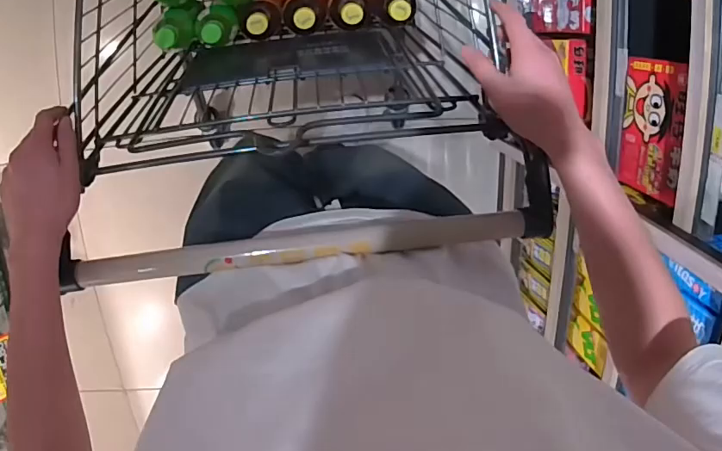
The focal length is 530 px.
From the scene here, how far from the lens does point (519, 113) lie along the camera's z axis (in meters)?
0.475

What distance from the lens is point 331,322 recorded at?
0.357 meters

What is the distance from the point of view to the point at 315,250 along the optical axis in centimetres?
49.5

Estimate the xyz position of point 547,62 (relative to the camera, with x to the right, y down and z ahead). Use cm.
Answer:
(17.7, -16.1, 47.9)

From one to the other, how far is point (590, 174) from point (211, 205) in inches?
18.19

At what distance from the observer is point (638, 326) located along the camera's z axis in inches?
15.96

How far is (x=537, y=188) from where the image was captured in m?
0.510

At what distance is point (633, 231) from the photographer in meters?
0.421

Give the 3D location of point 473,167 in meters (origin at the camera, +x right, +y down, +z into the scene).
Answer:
(0.370, -0.194, 1.736)

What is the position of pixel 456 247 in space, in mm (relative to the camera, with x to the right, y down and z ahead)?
(95, 22, 525)

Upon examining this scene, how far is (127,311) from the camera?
1.435 m

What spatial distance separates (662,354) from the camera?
0.392 m

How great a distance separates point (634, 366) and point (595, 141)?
8.20 inches

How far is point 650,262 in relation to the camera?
41.3 cm
